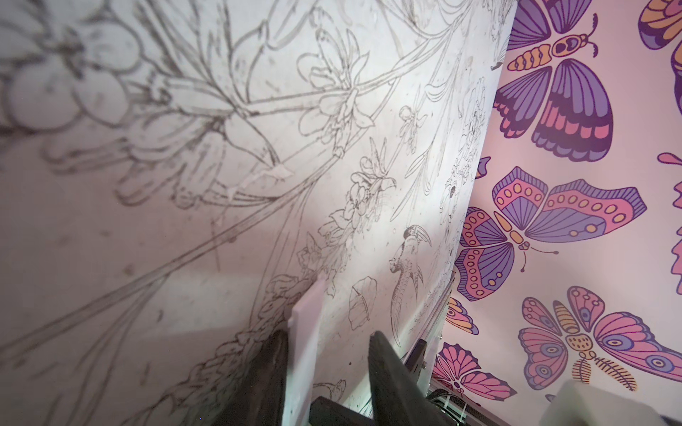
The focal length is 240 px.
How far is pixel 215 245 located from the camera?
0.066m

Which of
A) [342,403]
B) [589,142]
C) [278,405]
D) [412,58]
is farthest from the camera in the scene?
[589,142]

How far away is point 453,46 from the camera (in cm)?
17.7

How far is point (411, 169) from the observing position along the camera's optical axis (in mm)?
167

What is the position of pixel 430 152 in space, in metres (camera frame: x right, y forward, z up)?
(0.081, 0.192, 0.043)

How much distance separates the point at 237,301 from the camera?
76 mm

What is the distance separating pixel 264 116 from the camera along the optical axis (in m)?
0.068

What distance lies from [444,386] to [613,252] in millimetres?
428

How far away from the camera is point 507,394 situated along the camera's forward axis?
490 millimetres

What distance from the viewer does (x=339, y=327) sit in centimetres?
13.8

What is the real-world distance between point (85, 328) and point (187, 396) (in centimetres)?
3.7

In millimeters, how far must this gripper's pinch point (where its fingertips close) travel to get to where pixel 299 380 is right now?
28

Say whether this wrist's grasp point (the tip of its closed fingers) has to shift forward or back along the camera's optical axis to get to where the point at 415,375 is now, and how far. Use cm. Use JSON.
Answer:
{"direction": "back", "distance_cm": 2.5}

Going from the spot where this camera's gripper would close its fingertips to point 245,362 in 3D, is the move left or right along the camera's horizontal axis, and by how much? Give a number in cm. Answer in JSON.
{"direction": "left", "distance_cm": 3.0}

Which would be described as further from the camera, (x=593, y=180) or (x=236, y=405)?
(x=593, y=180)

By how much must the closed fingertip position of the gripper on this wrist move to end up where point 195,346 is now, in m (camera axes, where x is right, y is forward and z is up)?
(-0.038, -0.027, 0.014)

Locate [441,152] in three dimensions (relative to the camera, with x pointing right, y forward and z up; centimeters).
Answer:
(10.2, 21.7, 4.9)

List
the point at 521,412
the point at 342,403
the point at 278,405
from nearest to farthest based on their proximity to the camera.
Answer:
1. the point at 278,405
2. the point at 342,403
3. the point at 521,412

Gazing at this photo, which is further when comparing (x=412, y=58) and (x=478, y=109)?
(x=478, y=109)

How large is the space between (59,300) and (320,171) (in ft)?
0.241

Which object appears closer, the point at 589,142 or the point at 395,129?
the point at 395,129

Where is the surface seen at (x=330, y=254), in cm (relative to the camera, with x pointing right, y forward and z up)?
(0.1, 11.2, -2.0)

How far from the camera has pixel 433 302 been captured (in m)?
0.382

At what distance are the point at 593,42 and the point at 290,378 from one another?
54.3cm

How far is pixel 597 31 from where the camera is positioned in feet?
1.103

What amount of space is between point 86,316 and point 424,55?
17.6 centimetres
